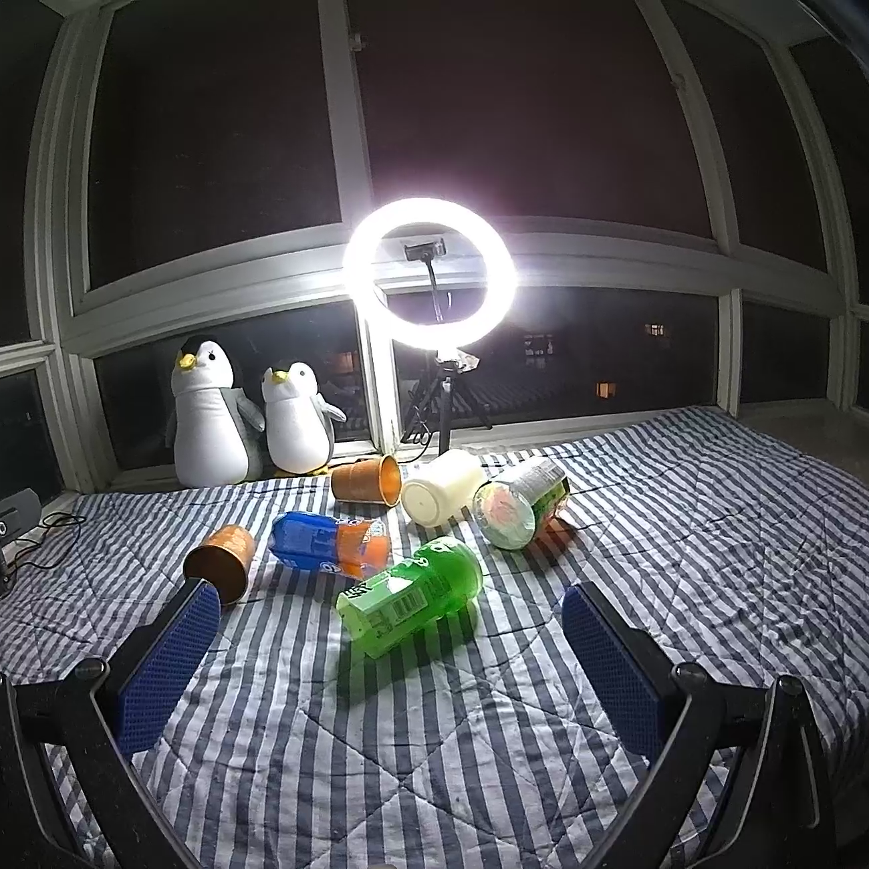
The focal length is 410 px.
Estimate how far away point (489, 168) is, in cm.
66.1
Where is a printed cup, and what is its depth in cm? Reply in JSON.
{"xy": [518, 509], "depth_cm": 42.7}
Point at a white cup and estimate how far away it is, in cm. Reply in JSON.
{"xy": [441, 495], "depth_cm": 49.8}
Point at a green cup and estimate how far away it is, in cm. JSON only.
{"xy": [411, 595], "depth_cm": 32.4}
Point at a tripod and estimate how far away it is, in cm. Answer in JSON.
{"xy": [431, 281], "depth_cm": 63.6}
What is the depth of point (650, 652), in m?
0.07
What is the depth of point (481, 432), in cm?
85.2
